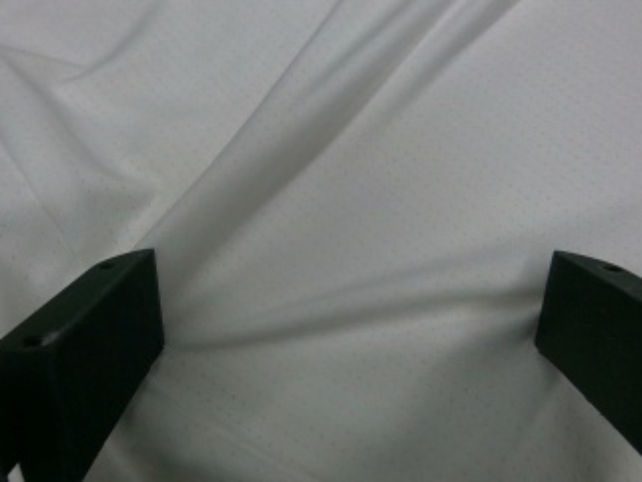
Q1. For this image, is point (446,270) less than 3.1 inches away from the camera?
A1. no

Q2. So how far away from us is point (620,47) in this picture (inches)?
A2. 6.2

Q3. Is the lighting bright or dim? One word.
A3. Dim

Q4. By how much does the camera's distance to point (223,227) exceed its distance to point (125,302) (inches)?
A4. 2.0

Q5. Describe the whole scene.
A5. A pale, wrinkled cloth dotted with tiny marks fills the view. Two dark gripper fingers reach in from the lower left and right edges, with the cloth between and behind them.

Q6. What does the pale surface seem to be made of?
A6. It seems to be a thin fabric with a pattern of tiny holes or dots.

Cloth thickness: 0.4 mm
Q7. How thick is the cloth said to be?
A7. The cloth is said to be 0.4 mm thick.

